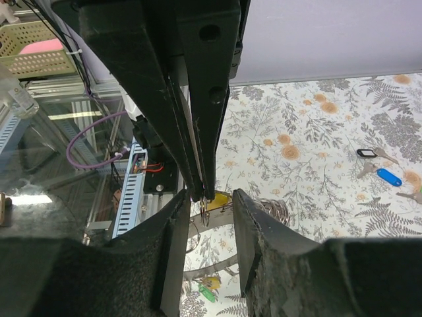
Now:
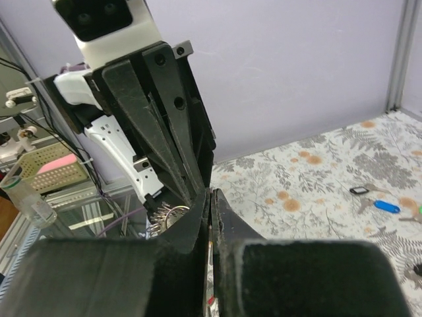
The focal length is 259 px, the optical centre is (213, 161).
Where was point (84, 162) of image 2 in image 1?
[71, 52]
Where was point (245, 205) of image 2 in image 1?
[241, 141]
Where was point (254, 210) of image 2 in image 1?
[249, 148]
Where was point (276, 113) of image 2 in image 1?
[303, 41]
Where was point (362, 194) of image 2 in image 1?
[368, 158]
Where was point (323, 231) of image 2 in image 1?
[315, 187]
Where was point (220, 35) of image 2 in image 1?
out of view
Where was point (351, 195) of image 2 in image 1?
[356, 157]
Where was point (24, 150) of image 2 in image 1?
[6, 21]
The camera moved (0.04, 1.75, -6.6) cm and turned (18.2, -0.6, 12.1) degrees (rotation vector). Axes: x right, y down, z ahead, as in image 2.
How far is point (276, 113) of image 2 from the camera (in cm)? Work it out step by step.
In image 1: (303, 41)
Lens distortion: small
With the camera's turn undone = (303, 41) rotated by (-18.2, 0.6, -12.1) degrees = (281, 116)
Shift in x = 281 - 276 = 5 px, too small to triangulate
Estimated depth ~ 83.4 cm
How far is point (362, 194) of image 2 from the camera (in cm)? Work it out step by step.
In image 1: (368, 158)
Lens distortion: small
With the camera's turn undone = (368, 158) rotated by (-18.2, 0.6, -12.1) degrees = (381, 208)
Shift in x = 381 - 362 = 19 px
Pixels from centre = 381 - 213 = 168 px
Depth = (focal length * move right - pixels from centre * move ahead) / shift = (259 * 0.04 - 168 * (-6.6)) / 19 = (10.36 - (-1108.8)) / 19 = 1119.16 / 19 = 58.9 cm
